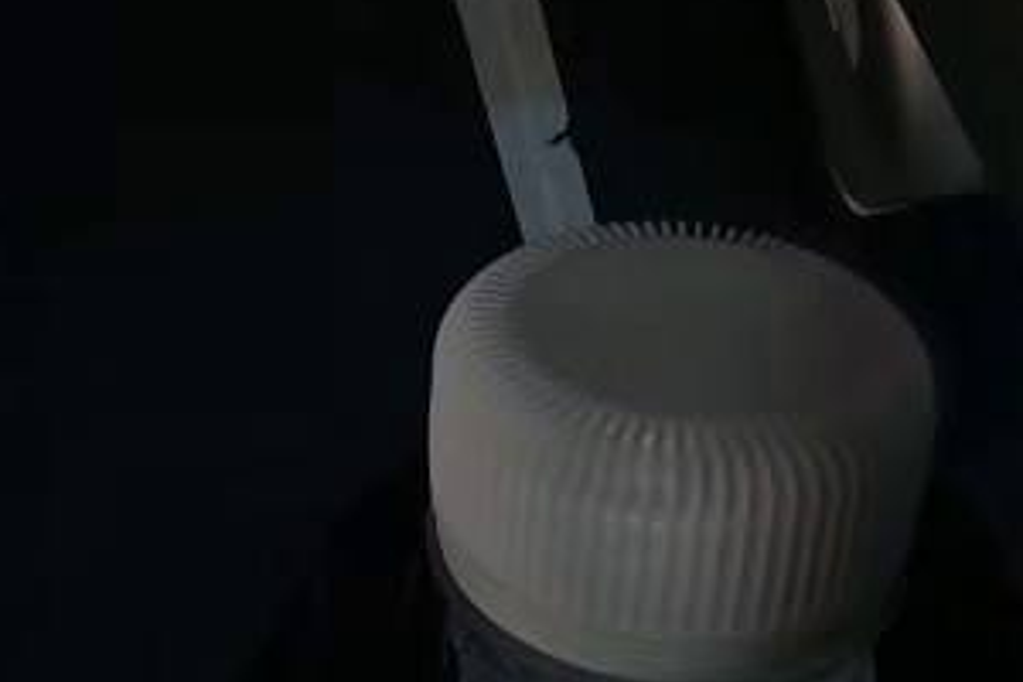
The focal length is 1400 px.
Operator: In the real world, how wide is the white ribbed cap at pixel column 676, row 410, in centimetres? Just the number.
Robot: 2.6
